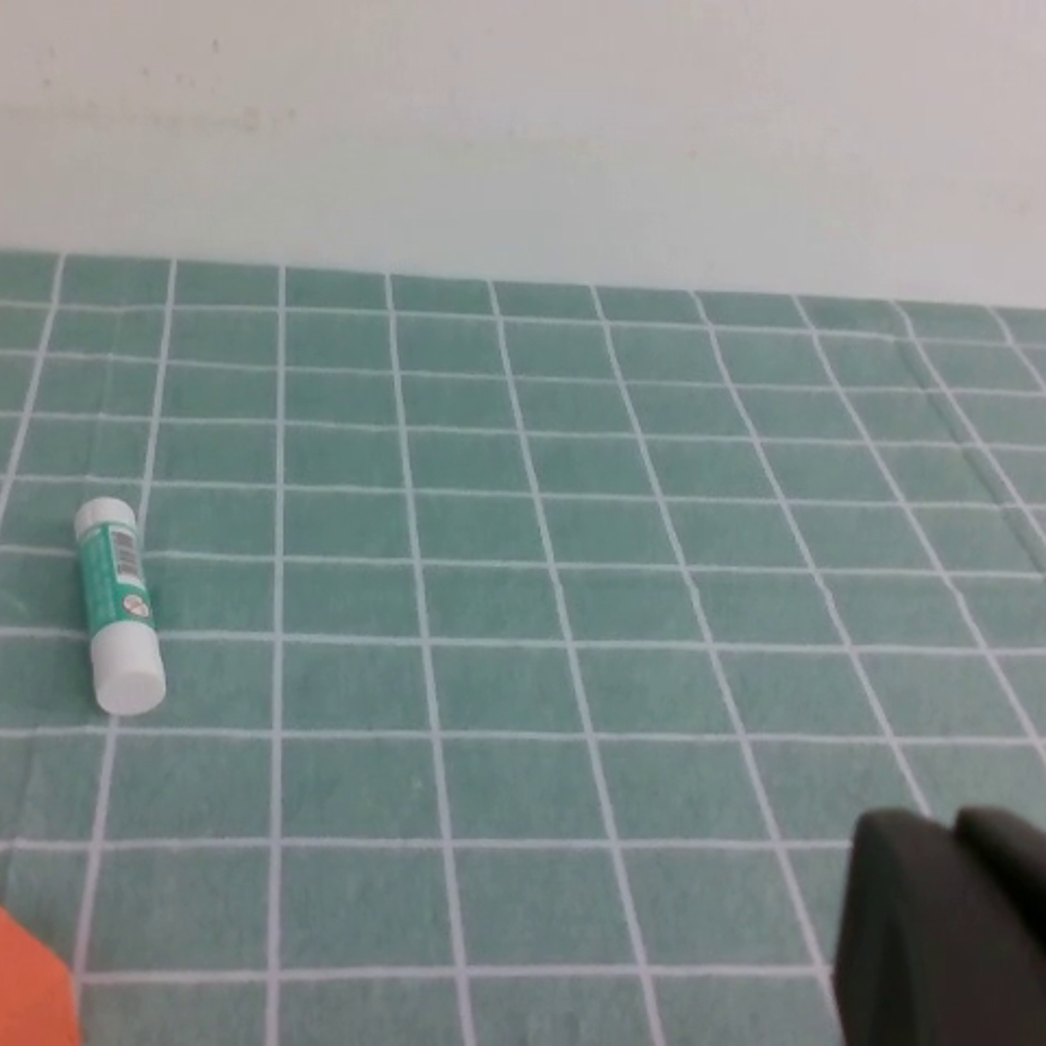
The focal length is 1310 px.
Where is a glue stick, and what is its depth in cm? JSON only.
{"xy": [129, 676], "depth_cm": 39.3}
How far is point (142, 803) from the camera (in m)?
0.38
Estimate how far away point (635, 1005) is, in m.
0.35
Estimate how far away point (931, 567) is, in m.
0.50
